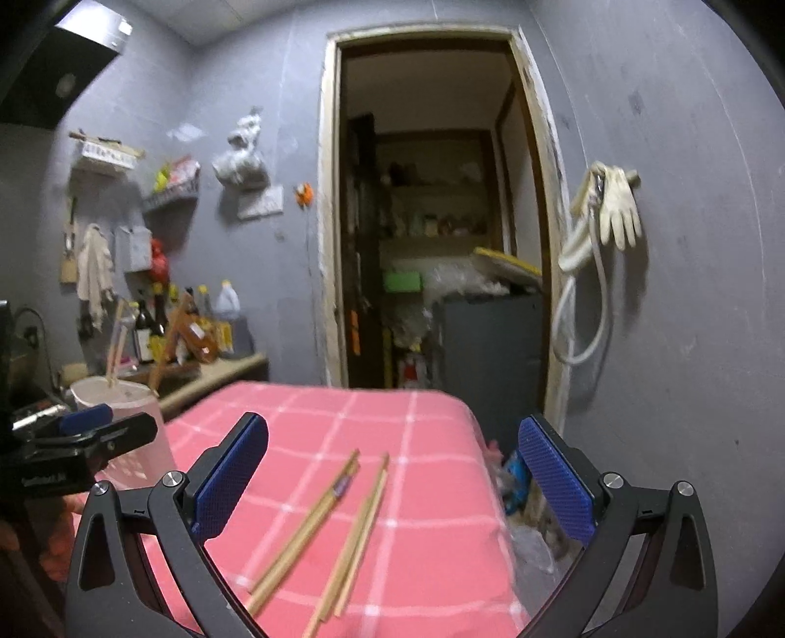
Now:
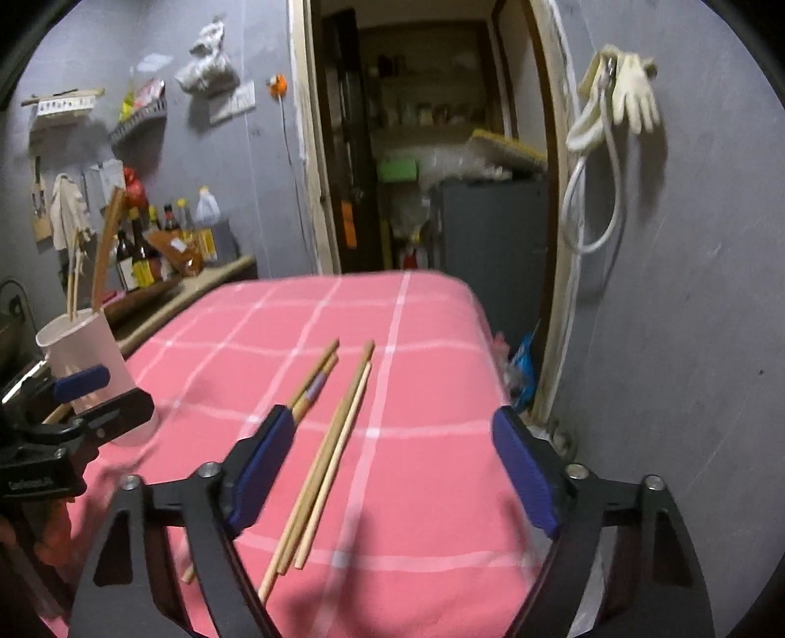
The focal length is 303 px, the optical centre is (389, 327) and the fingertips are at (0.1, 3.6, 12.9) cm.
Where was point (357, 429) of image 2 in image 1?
[379, 520]
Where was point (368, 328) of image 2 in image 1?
[383, 441]
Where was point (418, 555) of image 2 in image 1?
[432, 605]
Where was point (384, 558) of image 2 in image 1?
[406, 608]
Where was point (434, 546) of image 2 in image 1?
[444, 599]
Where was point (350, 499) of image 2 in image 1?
[377, 570]
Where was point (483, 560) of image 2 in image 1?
[482, 607]
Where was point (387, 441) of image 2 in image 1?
[403, 529]
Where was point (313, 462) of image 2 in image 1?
[345, 543]
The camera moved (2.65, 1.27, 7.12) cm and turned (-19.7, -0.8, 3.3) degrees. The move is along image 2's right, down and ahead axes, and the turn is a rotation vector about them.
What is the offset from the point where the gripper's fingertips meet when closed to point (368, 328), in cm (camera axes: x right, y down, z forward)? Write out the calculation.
Match in image 1: (383, 441)
Lens distortion: small
With the camera's turn undone = (383, 441) rotated by (19.7, 0.8, -3.3) degrees = (391, 332)
Disparity in x = 391 - 368 = 23 px
Pixels from centre = 391 - 389 = 2 px
Depth = (focal length · move right - pixels from centre · move ahead) / disparity = (303 · 2.65 - 2 · 7.12) / 23 = (802.95 - 14.24) / 23 = 788.71 / 23 = 34.3 cm
Right of the camera = (x - centre x) · depth / focal length = (368 - 389) · 34.3 / 303 = -2.4 cm
Down from the camera = (y - centre y) · depth / focal length = (328 - 327) · 34.3 / 303 = 0.1 cm
Offset = (right, down, depth) - fingertips = (-2.4, 0.1, 34.3) - (0.1, 3.6, 12.9) = (-2.5, -3.5, 21.4) cm
Between the fingers? no
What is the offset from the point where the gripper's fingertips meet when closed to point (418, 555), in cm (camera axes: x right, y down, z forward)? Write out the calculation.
Match in image 1: (432, 605)
Lens distortion: too large to triangulate
Depth ≈ 12.5 cm
Right of the camera ≈ 1.5 cm
Down from the camera ≈ 12.0 cm
Offset = (right, down, depth) - fingertips = (1.5, 12.0, 12.5) - (0.1, 3.6, 12.9) = (1.4, 8.4, -0.4) cm
Between the fingers? no
